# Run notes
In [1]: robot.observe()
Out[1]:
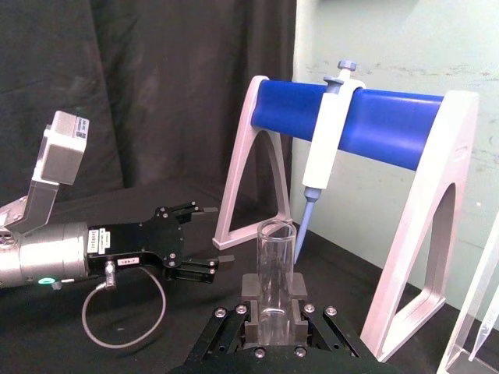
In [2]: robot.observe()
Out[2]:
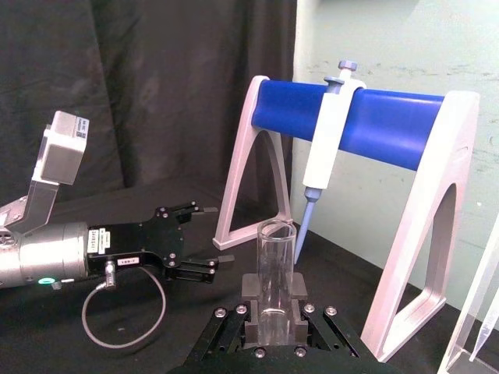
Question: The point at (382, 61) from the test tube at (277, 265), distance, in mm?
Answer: 688

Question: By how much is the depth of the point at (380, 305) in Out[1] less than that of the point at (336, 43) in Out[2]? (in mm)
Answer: 457

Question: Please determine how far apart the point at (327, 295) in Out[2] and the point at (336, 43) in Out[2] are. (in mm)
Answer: 614

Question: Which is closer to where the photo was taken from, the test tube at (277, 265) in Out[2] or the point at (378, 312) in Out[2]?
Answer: test tube at (277, 265) in Out[2]

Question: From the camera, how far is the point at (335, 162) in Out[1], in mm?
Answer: 853

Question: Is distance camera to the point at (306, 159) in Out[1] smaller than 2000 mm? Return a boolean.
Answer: True

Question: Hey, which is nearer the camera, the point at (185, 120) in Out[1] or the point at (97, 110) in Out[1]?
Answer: point at (97, 110) in Out[1]

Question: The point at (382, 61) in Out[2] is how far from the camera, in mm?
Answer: 680

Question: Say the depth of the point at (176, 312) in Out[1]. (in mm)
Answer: 387

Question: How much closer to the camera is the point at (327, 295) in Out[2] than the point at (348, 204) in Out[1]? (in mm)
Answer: 432

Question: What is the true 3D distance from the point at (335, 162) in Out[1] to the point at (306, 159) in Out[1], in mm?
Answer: 98

